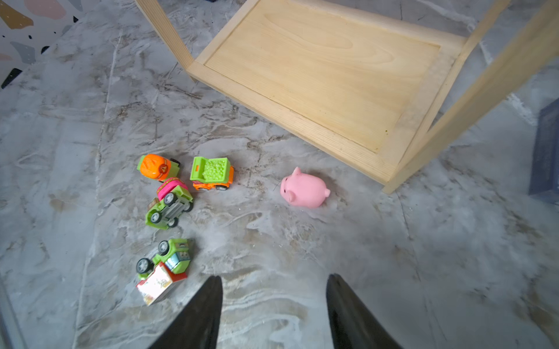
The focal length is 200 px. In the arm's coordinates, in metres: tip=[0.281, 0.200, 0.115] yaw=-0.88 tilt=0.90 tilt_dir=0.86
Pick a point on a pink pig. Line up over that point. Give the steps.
Pink pig: at (303, 190)
Going straight down, the gripper lands at: (297, 276)
Offset right in the picture ≈ 0.011 m
Offset up in the picture ≈ 0.069 m
Picture right, in the arm's axes = (cos(yaw), sin(yaw)) = (cos(-0.88), sin(-0.88)) = (0.637, -0.771)
Picture up, in the arm's axes = (-sin(yaw), cos(yaw)) = (0.771, 0.637)
Move = offset right × picture right + offset up × picture up = 0.011 × (0.637, -0.771) + 0.069 × (0.771, 0.637) = (0.060, 0.035) m
New position = tip + move = (0.281, 0.200) + (0.060, 0.035) = (0.341, 0.235) m
Length of the move = √(0.060² + 0.035²) = 0.069 m
Already lined up (within 0.02 m)? 0.069 ≥ 0.02, so no
